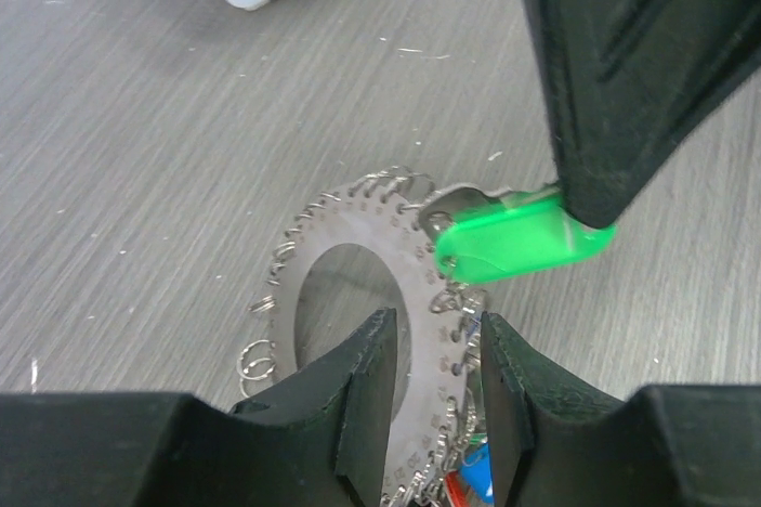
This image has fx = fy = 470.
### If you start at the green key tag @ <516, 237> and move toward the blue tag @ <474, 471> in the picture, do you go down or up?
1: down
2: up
1

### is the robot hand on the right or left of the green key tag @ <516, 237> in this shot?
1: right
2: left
2

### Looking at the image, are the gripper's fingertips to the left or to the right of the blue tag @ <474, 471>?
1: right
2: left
2

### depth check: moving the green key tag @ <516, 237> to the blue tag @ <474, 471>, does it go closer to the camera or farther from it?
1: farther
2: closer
1

